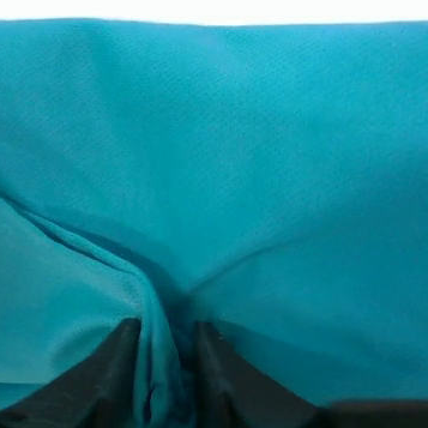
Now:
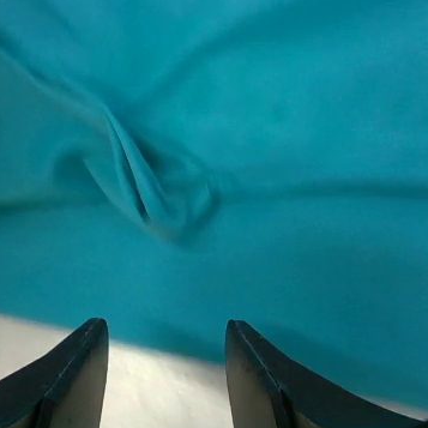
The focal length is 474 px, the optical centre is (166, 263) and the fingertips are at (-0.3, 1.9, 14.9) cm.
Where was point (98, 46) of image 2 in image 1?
[129, 215]
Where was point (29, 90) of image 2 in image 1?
[42, 255]
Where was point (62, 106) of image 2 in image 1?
[85, 278]
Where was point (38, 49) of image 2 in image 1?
[57, 210]
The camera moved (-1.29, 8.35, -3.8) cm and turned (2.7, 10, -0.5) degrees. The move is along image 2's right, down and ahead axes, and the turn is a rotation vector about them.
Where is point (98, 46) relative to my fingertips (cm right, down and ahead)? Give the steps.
Same point in image 1: (129, 215)
Lens distortion: small
Corrected for the turn = (129, 215) rotated by (-2.7, -10, 0.5) degrees = (44, 236)
Disparity in y = 236 - 46 = 190 px
Pixels from centre = 236 - 263 = -27 px
Depth = (focal length · move down - pixels from centre · move ahead) / disparity = (474 · 8.35 - (-27) · (-3.8)) / 190 = (3957.9 - 102.6) / 190 = 3855.3 / 190 = 20.3 cm
Right of the camera = (x - centre x) · depth / focal length = (98 - 166) · 20.3 / 474 = -2.9 cm
Down from the camera = (y - centre y) · depth / focal length = (46 - 263) · 20.3 / 474 = -9.3 cm
From the fingertips = (right, down, depth) - fingertips = (-2.9, -9.3, 20.3) - (-0.3, 1.9, 14.9) = (-2.6, -11.2, 5.4) cm
If I closed now, would that point be between the fingertips? no
